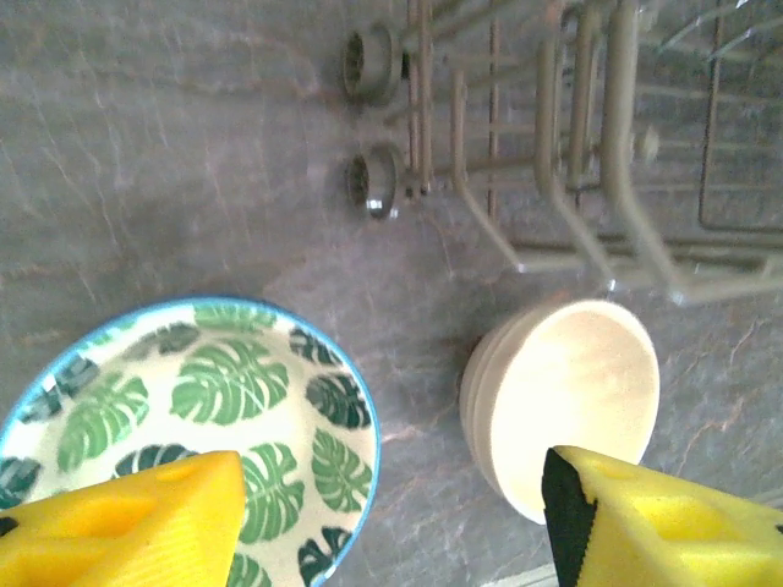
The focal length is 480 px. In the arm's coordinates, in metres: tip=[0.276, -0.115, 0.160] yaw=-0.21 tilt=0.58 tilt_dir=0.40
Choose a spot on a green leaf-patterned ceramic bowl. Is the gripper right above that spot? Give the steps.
Green leaf-patterned ceramic bowl: at (182, 429)
Where the gripper would land: (265, 353)
Gap right in the picture ≈ -0.031 m
Gap up in the picture ≈ -0.034 m
Picture right, in the arm's axes = (cos(yaw), sin(yaw)) = (cos(-0.21), sin(-0.21)) = (0.978, -0.208)
Picture up, in the arm's axes = (-sin(yaw), cos(yaw)) = (0.208, 0.978)
Move = gap right × picture right + gap up × picture up = -0.031 × (0.978, -0.208) + (-0.034) × (0.208, 0.978) = (-0.037, -0.027) m
Target = tip + move = (0.276, -0.115) + (-0.037, -0.027) = (0.239, -0.142) m
Distance to move = √((-0.037)² + (-0.027)²) = 0.046 m
Lined up (within 0.02 m)? 0.046 ≥ 0.02, so no
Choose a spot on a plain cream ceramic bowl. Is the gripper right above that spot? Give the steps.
Plain cream ceramic bowl: at (569, 409)
Where the gripper would land: (265, 353)
Gap right in the picture ≈ 0.182 m
Gap up in the picture ≈ -0.061 m
Picture right, in the arm's axes = (cos(yaw), sin(yaw)) = (cos(-0.21), sin(-0.21)) = (0.978, -0.208)
Picture up, in the arm's axes = (-sin(yaw), cos(yaw)) = (0.208, 0.978)
Move = gap right × picture right + gap up × picture up = 0.182 × (0.978, -0.208) + (-0.061) × (0.208, 0.978) = (0.165, -0.098) m
Target = tip + move = (0.276, -0.115) + (0.165, -0.098) = (0.441, -0.213) m
Distance to move = √(0.165² + (-0.098)²) = 0.192 m
Lined up (within 0.02 m)? 0.192 ≥ 0.02, so no
